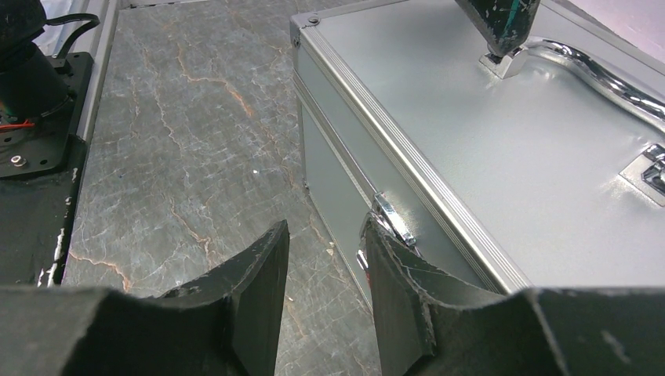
the chrome latch near (643, 172) L/R ... right
the chrome latch near (643, 172) depth estimate ... 12.4 cm
